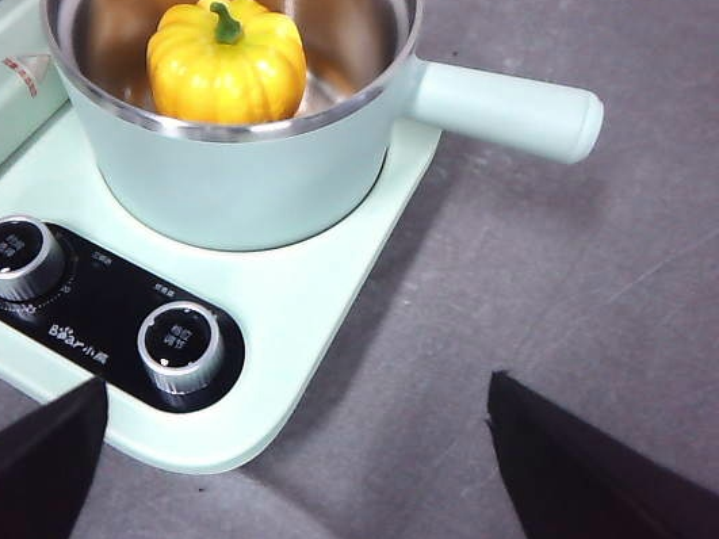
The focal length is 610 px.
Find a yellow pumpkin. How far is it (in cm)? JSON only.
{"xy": [226, 64], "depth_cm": 28.2}
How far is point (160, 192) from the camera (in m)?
0.261
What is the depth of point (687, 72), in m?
0.442
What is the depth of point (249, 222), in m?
0.270
